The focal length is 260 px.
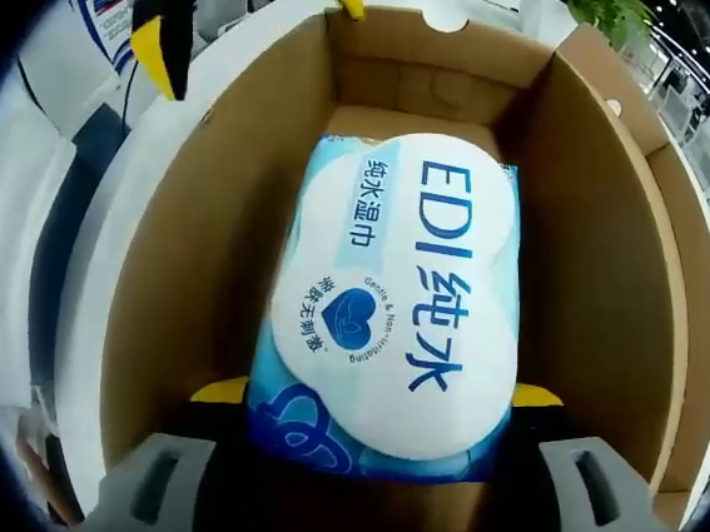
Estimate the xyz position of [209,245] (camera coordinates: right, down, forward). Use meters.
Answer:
(-0.052, -0.007, 0.084)

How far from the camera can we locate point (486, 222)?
7.7 cm

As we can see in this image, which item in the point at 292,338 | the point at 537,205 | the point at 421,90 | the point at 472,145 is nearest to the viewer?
the point at 292,338

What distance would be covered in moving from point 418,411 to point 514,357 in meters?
0.032

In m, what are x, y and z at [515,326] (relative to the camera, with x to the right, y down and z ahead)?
(0.049, 0.019, 0.069)

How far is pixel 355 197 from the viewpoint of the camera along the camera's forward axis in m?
0.083

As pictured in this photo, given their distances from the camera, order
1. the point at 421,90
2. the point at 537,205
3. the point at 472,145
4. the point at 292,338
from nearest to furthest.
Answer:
1. the point at 292,338
2. the point at 472,145
3. the point at 537,205
4. the point at 421,90

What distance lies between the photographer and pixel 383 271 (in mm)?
73

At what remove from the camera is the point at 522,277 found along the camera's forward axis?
135 mm

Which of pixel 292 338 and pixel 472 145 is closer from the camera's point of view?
pixel 292 338

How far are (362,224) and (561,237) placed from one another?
0.103 metres

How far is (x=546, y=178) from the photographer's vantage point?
11.6 centimetres

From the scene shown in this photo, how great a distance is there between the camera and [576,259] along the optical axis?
0.089m

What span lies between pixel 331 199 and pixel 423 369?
0.191ft

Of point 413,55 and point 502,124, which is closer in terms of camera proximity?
point 413,55

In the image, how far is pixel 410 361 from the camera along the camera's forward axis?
0.211 feet

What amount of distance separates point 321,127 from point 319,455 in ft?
0.597

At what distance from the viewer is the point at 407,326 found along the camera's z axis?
0.067 metres

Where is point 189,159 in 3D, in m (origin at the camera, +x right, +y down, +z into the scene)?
(-0.051, -0.033, 0.065)

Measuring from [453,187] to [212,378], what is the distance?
0.119 m

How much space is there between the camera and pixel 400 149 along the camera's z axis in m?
0.089

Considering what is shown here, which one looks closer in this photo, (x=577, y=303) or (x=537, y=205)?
(x=577, y=303)

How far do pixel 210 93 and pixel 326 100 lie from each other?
0.592 ft
